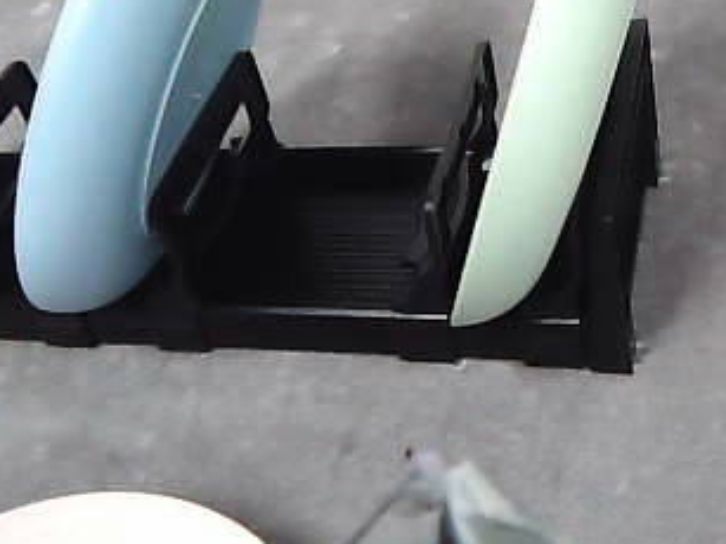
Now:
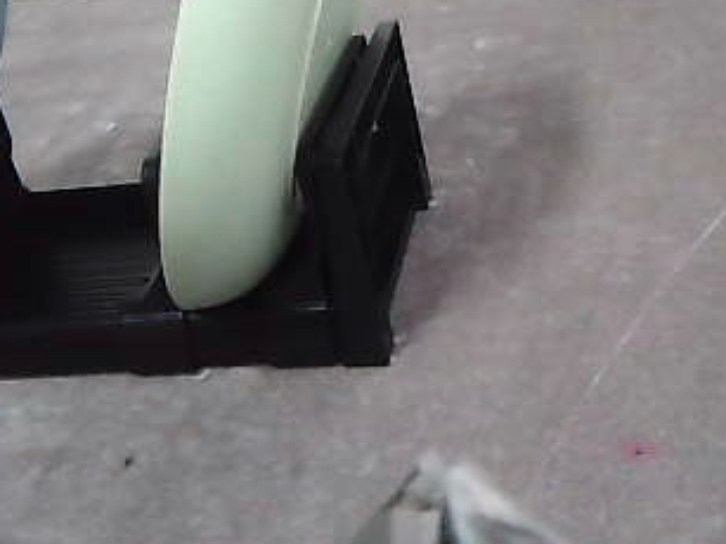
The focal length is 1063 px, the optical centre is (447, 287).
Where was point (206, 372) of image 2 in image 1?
[464, 363]
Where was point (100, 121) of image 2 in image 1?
[325, 41]
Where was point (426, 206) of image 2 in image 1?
[656, 183]
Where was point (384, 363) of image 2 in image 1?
[627, 371]
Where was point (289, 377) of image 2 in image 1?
[540, 377]
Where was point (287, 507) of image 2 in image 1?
[554, 519]
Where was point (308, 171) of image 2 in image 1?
[581, 224]
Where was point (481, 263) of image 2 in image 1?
[715, 261]
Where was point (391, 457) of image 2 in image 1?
[642, 478]
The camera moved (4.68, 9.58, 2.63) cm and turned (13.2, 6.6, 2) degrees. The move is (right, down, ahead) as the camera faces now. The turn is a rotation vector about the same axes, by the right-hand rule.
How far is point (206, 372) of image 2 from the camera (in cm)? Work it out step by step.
Same point in image 1: (464, 363)
Lens distortion: small
With the camera's turn undone = (464, 363) rotated by (-13.2, -6.6, -2) degrees = (346, 621)
Shift in y = 621 - 372 = 249 px
Pixels from centre = 621 - 287 = 334 px
Depth = (focal length * move down - pixels from centre * move ahead) / shift = (1063 * 9.58 - 334 * 2.63) / 249 = (10183.54 - 878.42) / 249 = 9305.12 / 249 = 37.4 cm
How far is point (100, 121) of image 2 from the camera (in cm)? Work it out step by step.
Same point in image 1: (325, 41)
Lens distortion: small
With the camera's turn undone = (325, 41) rotated by (-13.2, -6.6, -2) degrees = (199, 294)
Shift in y = 294 - 121 = 173 px
Pixels from centre = 294 - 287 = 7 px
Depth = (focal length * move down - pixels from centre * move ahead) / shift = (1063 * 9.58 - 7 * 2.63) / 173 = (10183.54 - 18.41) / 173 = 10165.13 / 173 = 58.8 cm
